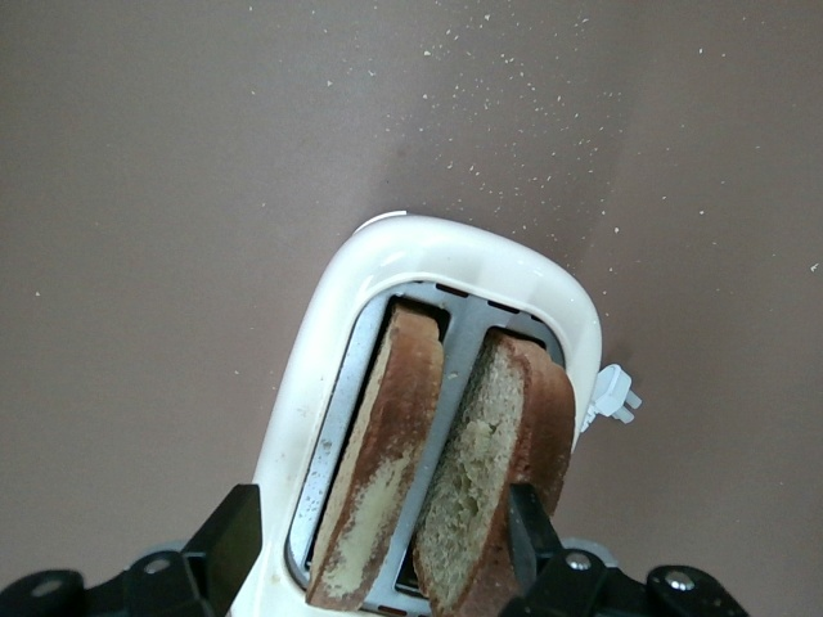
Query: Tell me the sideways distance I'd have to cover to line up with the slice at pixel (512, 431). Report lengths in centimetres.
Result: right: 4.1
